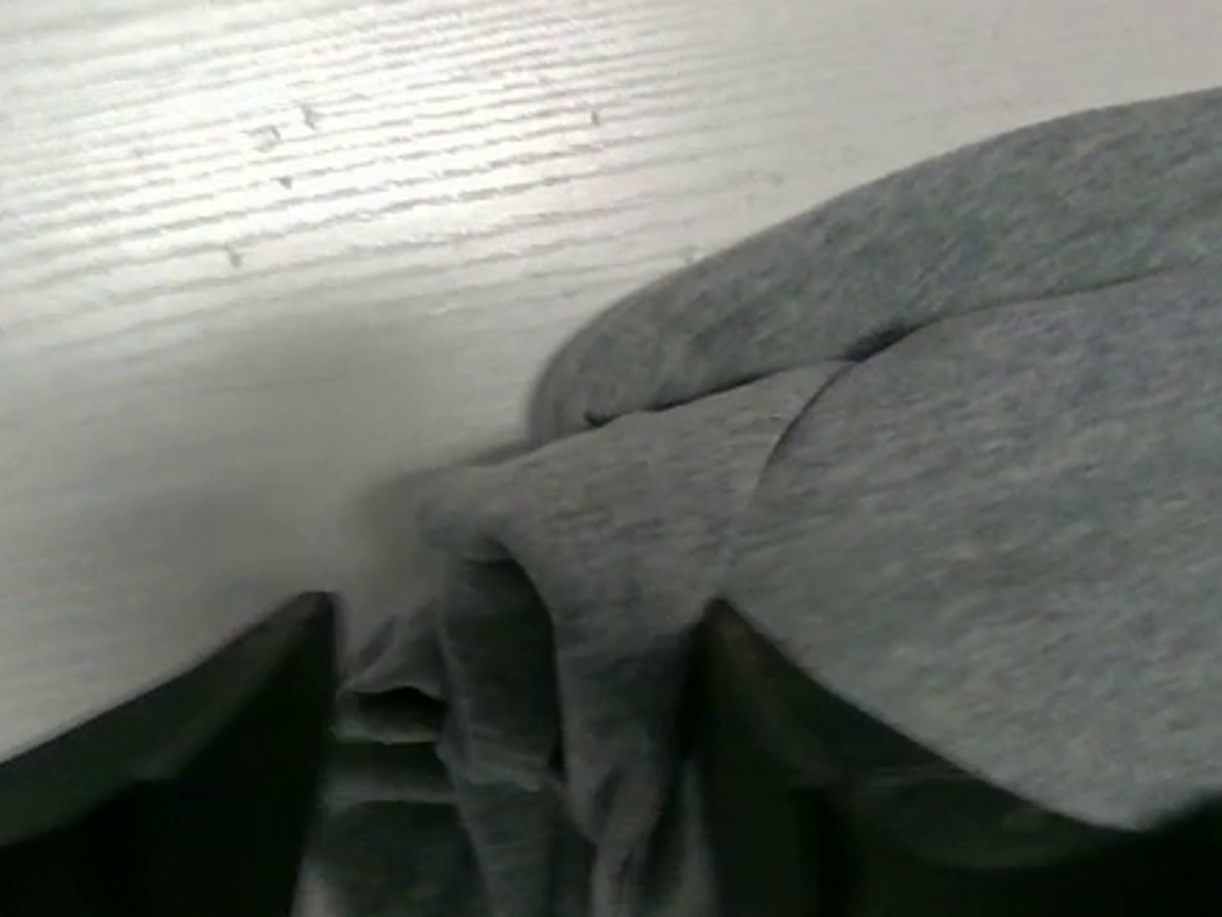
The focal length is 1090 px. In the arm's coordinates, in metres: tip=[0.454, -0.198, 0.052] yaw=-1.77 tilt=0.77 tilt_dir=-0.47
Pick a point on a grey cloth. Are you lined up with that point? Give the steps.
Grey cloth: at (1059, 434)
Going straight down, the gripper lands at: (509, 622)
Error right in the image ~ 0.082 m
Error up in the image ~ 0.025 m
Image right, in the arm's axes = (cos(yaw), sin(yaw)) = (cos(-1.77), sin(-1.77)) = (-0.198, -0.980)
Image up, in the arm's axes = (-sin(yaw), cos(yaw)) = (0.980, -0.198)
Move = error right * image right + error up * image up = 0.082 * (-0.198, -0.980) + 0.025 * (0.980, -0.198) = (0.008, -0.085) m
Target = tip + move = (0.454, -0.198) + (0.008, -0.085) = (0.462, -0.283) m
Distance to move = sqrt(0.008**2 + (-0.085)**2) = 0.085 m
Lined up (within 0.02 m)? 0.085 >= 0.02, so no
